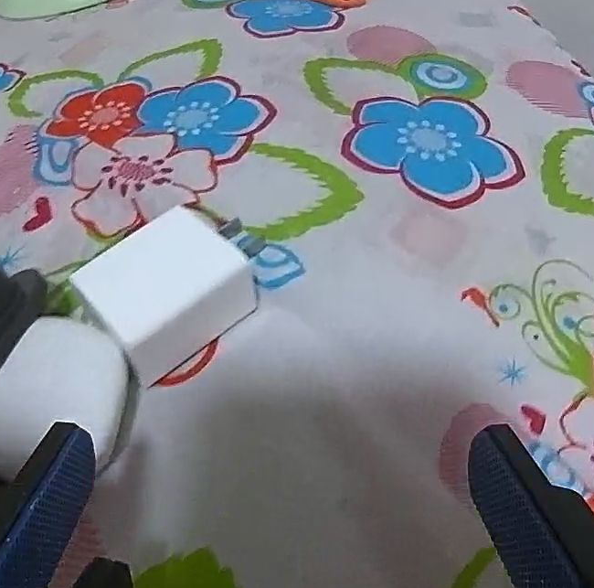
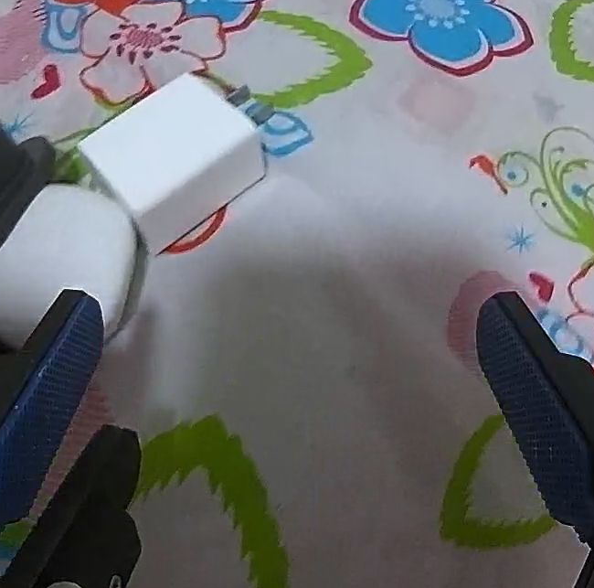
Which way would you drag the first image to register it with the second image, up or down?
up
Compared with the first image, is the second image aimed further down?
yes
